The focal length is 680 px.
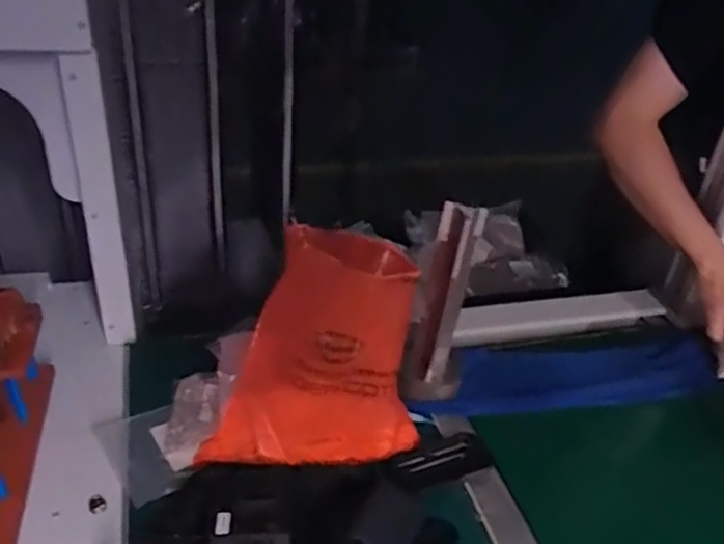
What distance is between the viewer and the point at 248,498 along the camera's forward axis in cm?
63.0

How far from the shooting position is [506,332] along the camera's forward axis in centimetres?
96.5

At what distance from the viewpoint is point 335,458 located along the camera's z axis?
2.237 feet

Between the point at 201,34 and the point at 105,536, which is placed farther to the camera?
the point at 201,34

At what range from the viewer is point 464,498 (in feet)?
2.284

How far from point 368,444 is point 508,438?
0.800ft

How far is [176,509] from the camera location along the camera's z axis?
640 mm

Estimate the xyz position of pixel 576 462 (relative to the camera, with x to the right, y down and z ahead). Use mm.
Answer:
(296, 263, 935)

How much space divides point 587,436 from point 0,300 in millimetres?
719

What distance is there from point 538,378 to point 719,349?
25.1cm

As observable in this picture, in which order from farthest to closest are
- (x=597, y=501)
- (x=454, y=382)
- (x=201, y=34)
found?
(x=201, y=34) → (x=597, y=501) → (x=454, y=382)

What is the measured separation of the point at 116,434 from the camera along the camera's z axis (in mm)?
737

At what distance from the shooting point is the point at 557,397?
2.718ft

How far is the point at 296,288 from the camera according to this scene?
2.152ft

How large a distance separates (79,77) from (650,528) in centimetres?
91.1

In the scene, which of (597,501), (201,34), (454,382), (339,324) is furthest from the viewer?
(201,34)

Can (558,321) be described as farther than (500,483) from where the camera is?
Yes

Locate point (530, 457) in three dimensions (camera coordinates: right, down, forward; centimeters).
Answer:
(22.7, 25.0, 91.3)

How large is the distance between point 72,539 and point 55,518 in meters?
0.029

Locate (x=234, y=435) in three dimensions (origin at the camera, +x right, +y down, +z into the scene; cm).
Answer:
(-13.4, 17.3, 71.5)

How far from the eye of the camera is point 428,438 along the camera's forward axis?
75.7 centimetres

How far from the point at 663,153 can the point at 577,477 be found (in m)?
0.467
